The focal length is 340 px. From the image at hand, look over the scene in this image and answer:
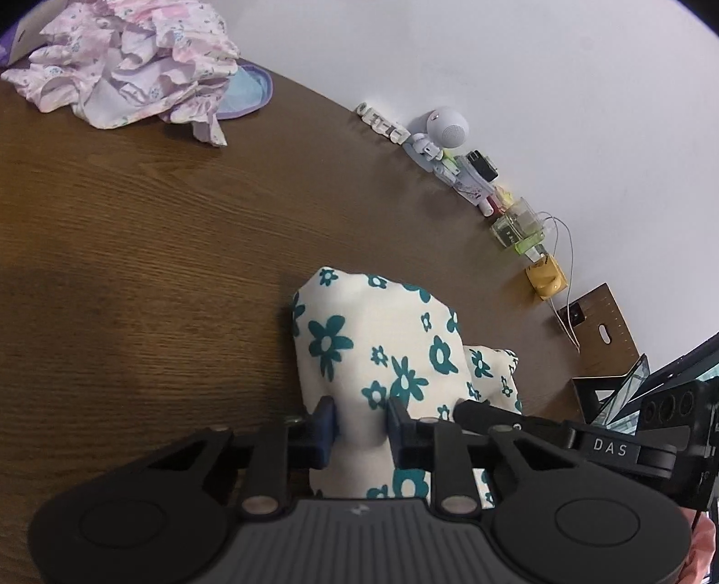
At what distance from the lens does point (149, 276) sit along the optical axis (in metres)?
0.162

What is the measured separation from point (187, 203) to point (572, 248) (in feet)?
4.158

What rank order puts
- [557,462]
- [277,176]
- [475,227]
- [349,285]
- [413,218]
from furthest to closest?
1. [475,227]
2. [413,218]
3. [277,176]
4. [349,285]
5. [557,462]

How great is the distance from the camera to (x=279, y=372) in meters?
0.186

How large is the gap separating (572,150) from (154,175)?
3.041 feet

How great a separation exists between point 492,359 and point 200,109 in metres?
0.358

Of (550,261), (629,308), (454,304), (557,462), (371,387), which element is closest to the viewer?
(557,462)

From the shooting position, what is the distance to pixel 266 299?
0.687ft

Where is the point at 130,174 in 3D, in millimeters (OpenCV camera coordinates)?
(-155, -85, 184)

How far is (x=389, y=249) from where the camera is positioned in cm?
35.1

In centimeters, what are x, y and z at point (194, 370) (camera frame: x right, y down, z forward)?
(-8.3, 3.8, 15.3)

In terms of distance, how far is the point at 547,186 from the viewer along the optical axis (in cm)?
81.9

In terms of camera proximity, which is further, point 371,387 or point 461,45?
point 461,45

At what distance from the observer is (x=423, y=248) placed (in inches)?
16.29

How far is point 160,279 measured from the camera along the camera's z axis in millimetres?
165

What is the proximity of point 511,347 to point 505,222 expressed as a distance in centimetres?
35.9

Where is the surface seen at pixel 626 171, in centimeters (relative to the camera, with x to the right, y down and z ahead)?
(85.1, -41.8, 78.9)

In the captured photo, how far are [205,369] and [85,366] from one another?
64 millimetres

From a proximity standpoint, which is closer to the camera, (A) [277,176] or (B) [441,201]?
(A) [277,176]

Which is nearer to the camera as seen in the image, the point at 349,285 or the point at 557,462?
the point at 557,462

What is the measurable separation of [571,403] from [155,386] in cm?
66.2

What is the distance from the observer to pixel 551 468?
0.233ft

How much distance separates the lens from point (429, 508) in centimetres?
5.6
